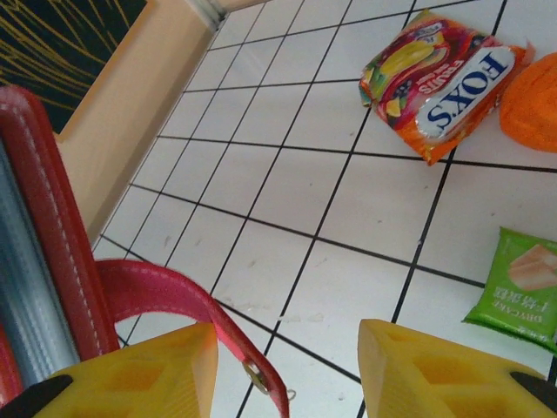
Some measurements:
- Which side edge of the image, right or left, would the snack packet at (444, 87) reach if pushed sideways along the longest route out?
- left
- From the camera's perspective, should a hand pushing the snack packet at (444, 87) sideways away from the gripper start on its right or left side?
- left
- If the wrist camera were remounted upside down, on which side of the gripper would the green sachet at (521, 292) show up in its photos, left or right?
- left
